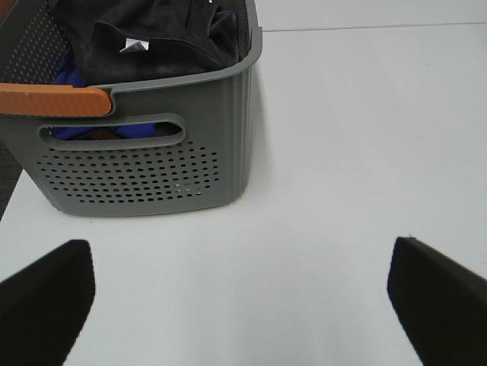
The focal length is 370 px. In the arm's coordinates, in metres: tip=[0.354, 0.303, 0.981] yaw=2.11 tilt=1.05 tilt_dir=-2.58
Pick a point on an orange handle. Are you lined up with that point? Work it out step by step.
Orange handle: at (53, 100)
Where the gripper would land, going straight down: below the picture
Offset right in the picture: about -0.140 m
Offset up in the picture: about 0.162 m
Picture right, in the arm's axes = (cos(yaw), sin(yaw)) = (cos(2.11), sin(2.11)) = (-0.513, 0.858)
Picture up, in the arm's axes = (-sin(yaw), cos(yaw)) = (-0.858, -0.513)
Move = offset right * picture right + offset up * picture up = -0.140 * (-0.513, 0.858) + 0.162 * (-0.858, -0.513) = (-0.067, -0.203) m
Goal = tip + move = (0.354, 0.303) + (-0.067, -0.203) = (0.287, 0.100) m
Length of the move = sqrt((-0.067)^2 + (-0.203)^2) = 0.214 m
Lined up (within 0.02 m)? 0.214 >= 0.02, so no
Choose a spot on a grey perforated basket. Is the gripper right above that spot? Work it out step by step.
Grey perforated basket: at (138, 171)
Where the gripper would land, going straight down: below the picture
Offset right in the picture: about -0.102 m
Offset up in the picture: about 0.173 m
Picture right, in the arm's axes = (cos(yaw), sin(yaw)) = (cos(2.11), sin(2.11)) = (-0.513, 0.858)
Picture up, in the arm's axes = (-sin(yaw), cos(yaw)) = (-0.858, -0.513)
Move = offset right * picture right + offset up * picture up = -0.102 * (-0.513, 0.858) + 0.173 * (-0.858, -0.513) = (-0.096, -0.176) m
Goal = tip + move = (0.354, 0.303) + (-0.096, -0.176) = (0.258, 0.127) m
Length of the move = sqrt((-0.096)^2 + (-0.176)^2) = 0.200 m
Lined up (within 0.02 m)? 0.200 >= 0.02, so no
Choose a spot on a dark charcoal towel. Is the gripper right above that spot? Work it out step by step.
Dark charcoal towel: at (148, 39)
Where the gripper would land, going straight down: below the picture
Offset right in the picture: about -0.109 m
Offset up in the picture: about 0.338 m
Picture right, in the arm's axes = (cos(yaw), sin(yaw)) = (cos(2.11), sin(2.11)) = (-0.513, 0.858)
Picture up, in the arm's axes = (-sin(yaw), cos(yaw)) = (-0.858, -0.513)
Move = offset right * picture right + offset up * picture up = -0.109 * (-0.513, 0.858) + 0.338 * (-0.858, -0.513) = (-0.234, -0.267) m
Goal = tip + move = (0.354, 0.303) + (-0.234, -0.267) = (0.120, 0.036) m
Length of the move = sqrt((-0.234)^2 + (-0.267)^2) = 0.355 m
Lined up (within 0.02 m)? 0.355 >= 0.02, so no
